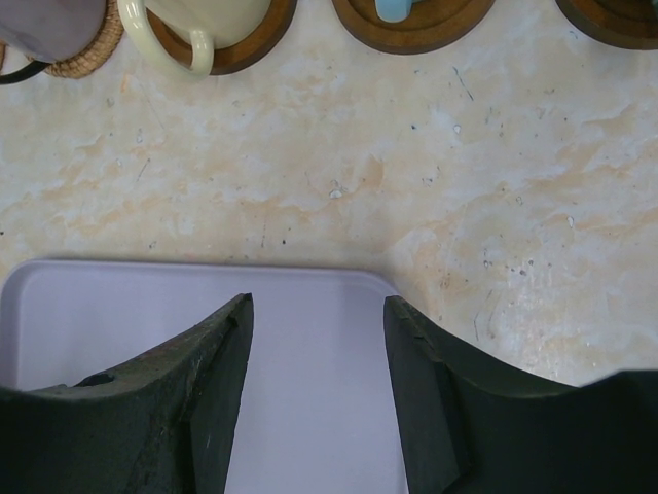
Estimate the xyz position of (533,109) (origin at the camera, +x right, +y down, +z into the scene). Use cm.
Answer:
(12.0, -8.2, 23.4)

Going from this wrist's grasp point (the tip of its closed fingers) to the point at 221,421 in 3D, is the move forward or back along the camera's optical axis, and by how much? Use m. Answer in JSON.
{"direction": "back", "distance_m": 0.044}

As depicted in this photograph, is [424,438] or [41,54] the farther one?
[41,54]

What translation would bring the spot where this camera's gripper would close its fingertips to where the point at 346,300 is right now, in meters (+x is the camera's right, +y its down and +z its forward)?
(0.015, 0.011, 0.104)

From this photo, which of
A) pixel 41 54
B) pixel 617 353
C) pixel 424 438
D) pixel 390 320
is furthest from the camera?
pixel 41 54

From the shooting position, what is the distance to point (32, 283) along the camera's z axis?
30.7 centimetres

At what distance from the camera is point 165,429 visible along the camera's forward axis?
0.067 metres

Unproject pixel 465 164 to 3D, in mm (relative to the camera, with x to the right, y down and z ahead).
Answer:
(82, -52, 242)

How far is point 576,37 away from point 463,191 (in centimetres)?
10.8

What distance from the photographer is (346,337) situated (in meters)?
0.252

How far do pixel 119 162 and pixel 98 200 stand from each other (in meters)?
0.033

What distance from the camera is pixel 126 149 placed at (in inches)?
11.62

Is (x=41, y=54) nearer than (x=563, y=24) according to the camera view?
No

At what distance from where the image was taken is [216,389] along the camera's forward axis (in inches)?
3.93

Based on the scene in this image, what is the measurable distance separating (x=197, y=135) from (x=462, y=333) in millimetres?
220

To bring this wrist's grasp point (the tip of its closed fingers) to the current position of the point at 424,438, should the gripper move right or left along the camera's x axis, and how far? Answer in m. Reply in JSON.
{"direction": "right", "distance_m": 0.026}

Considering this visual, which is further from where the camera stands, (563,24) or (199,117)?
(199,117)

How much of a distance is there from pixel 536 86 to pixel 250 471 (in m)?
0.299

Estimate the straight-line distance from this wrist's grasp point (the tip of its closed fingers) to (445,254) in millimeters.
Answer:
121

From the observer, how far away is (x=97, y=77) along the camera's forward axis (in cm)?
30.3

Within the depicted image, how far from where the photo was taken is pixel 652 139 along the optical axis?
22.0cm

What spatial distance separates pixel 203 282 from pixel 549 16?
0.271m

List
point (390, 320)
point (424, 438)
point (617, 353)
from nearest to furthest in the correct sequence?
point (424, 438) < point (390, 320) < point (617, 353)

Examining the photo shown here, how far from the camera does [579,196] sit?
0.227 m

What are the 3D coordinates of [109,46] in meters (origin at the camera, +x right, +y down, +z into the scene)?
(-0.163, -0.151, 0.295)

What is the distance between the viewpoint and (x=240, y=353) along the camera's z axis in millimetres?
129

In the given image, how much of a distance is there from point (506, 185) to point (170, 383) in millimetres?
220
